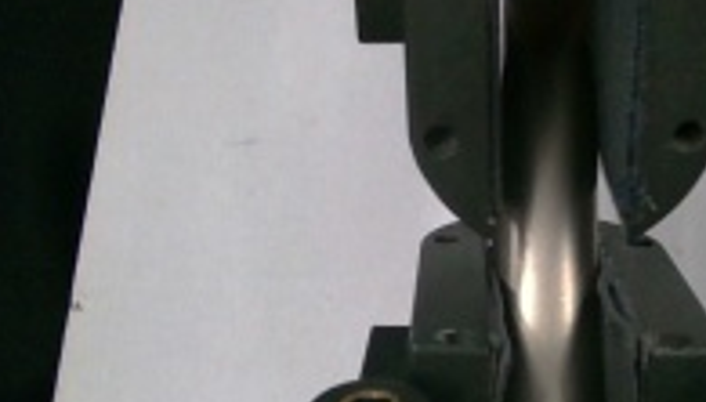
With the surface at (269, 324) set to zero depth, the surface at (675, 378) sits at -0.09 metres.
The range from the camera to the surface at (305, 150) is 0.17 metres.
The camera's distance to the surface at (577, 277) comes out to 0.09 metres.
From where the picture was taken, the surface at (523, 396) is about 0.08 metres away.
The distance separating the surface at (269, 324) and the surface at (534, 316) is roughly 0.08 metres.
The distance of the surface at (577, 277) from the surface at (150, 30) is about 0.13 metres.
